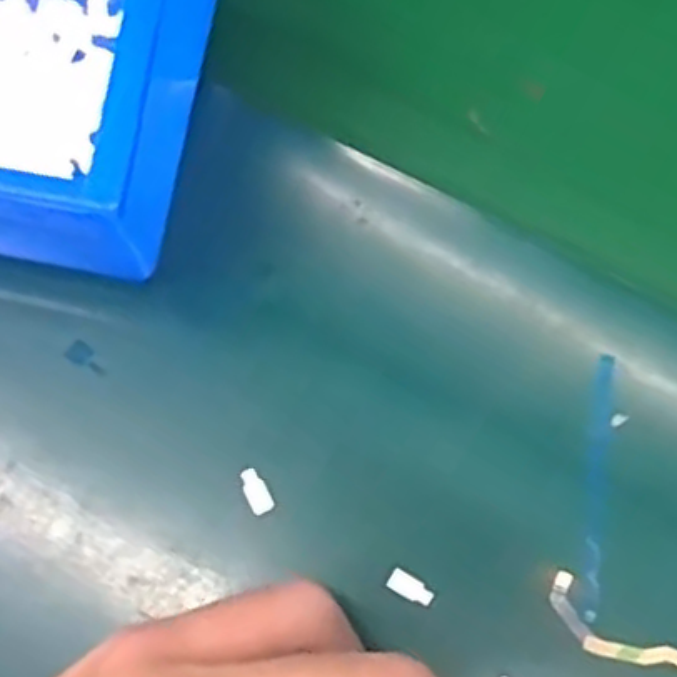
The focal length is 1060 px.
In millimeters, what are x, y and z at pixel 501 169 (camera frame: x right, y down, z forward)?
(42, -43, 282)

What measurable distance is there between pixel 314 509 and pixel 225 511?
0.069 feet

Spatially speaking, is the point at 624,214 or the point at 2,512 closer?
the point at 2,512

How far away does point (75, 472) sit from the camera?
25.2 centimetres

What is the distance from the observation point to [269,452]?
25.3cm

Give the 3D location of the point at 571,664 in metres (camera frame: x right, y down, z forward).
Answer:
(0.053, 0.074, 0.240)

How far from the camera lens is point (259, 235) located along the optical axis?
26.5cm

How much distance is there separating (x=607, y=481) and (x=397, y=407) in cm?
5.1

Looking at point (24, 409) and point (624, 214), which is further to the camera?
point (624, 214)

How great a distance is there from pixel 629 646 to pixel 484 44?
0.161 metres

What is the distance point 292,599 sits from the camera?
0.685 ft

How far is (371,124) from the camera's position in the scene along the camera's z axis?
10.98 inches

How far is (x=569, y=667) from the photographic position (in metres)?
0.240

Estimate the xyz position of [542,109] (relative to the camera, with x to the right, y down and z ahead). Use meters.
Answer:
(0.054, -0.060, 0.292)

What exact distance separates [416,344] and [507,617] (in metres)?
0.067

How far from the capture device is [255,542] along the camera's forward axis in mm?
248

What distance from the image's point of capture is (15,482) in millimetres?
251

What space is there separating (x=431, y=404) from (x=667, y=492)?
0.190 feet

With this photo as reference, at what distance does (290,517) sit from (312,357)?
3.9 centimetres

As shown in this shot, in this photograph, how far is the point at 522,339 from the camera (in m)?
0.258

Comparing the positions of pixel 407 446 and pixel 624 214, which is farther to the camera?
pixel 624 214
